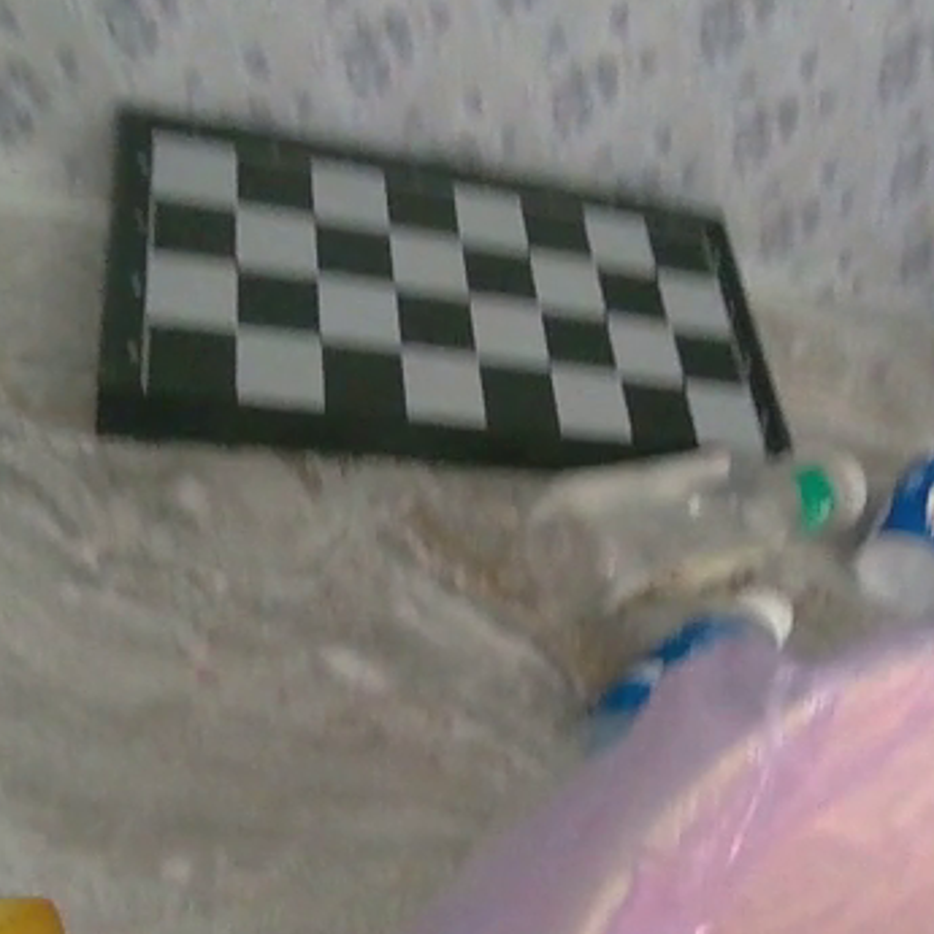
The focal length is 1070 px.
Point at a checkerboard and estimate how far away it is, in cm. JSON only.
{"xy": [304, 293], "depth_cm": 52.0}
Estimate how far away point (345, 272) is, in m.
0.54
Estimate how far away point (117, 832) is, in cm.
41.2
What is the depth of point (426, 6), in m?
0.52
